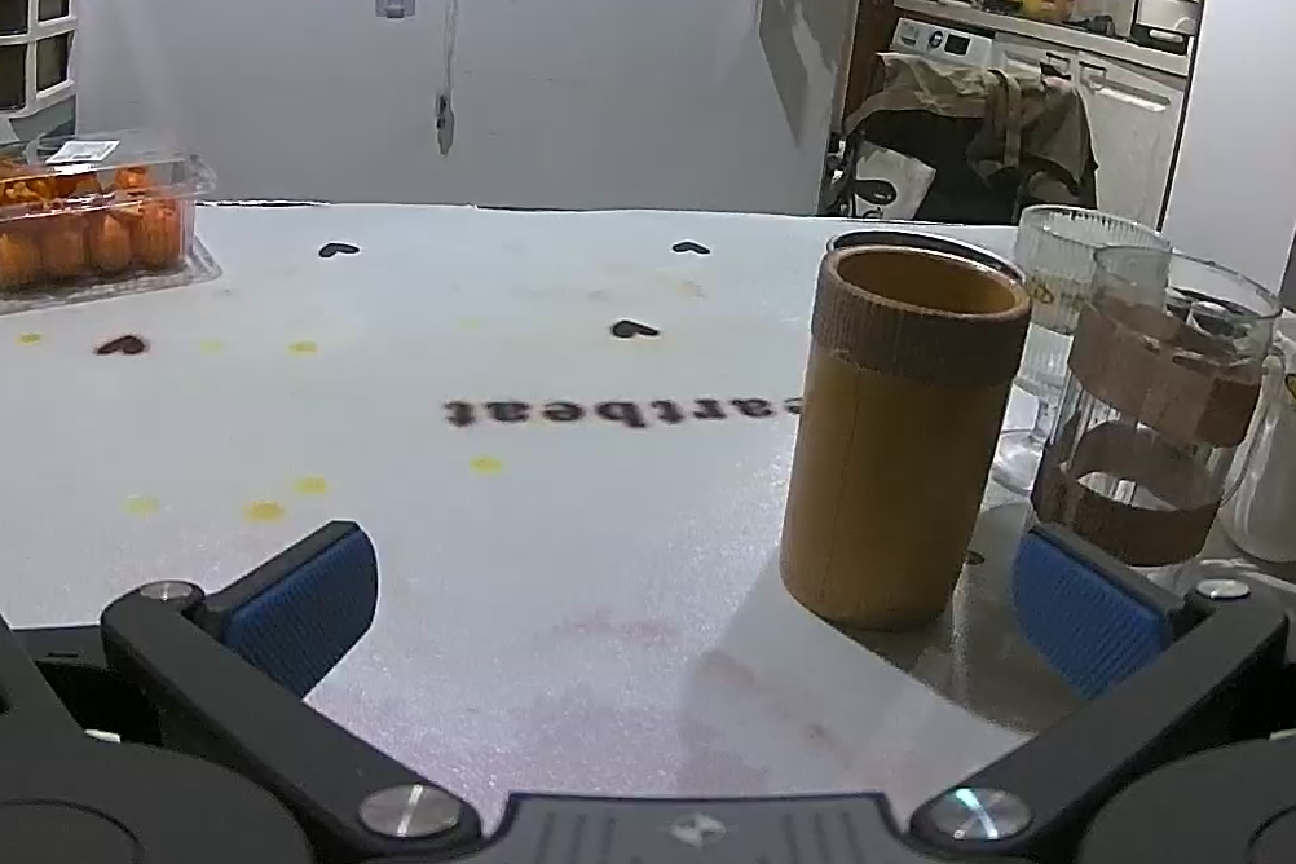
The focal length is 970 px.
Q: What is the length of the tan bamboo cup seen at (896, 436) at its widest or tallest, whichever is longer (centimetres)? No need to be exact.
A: 14cm.
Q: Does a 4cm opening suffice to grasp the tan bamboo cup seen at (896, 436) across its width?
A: No.
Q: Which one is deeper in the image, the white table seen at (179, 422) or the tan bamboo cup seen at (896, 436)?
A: The white table.
